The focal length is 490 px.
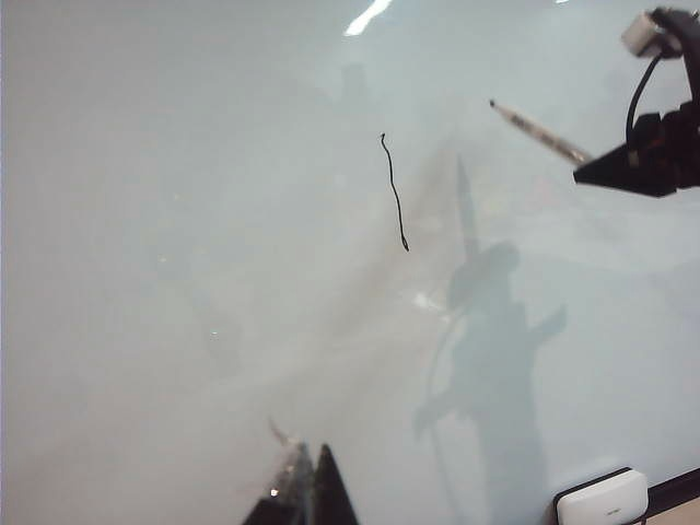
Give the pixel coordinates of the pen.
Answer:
[537,129]

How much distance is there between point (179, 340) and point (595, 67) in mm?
550

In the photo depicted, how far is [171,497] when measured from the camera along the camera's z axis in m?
0.522

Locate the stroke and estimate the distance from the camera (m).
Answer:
(393,193), 0.536 m

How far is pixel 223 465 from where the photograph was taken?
53.1cm

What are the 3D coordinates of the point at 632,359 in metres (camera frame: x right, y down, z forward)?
(0.354, 0.124, 0.647)

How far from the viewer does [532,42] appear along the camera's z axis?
551mm

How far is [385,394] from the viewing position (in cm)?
56.8

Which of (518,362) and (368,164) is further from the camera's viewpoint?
(518,362)

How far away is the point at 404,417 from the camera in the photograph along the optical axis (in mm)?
578

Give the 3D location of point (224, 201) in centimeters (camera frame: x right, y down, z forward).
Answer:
(-13.4, -6.2, 49.4)

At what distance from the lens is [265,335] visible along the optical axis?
523mm

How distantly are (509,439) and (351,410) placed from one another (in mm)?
209

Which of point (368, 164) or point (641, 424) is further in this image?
point (641, 424)

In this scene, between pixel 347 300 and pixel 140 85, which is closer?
pixel 140 85

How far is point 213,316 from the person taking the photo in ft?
1.662

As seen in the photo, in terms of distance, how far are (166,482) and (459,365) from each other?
34.3cm

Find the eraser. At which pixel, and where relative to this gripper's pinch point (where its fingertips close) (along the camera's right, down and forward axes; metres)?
(601,498), offset (0.318, 0.262, 0.543)

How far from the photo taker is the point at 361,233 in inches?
21.00

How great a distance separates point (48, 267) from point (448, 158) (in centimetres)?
41.3
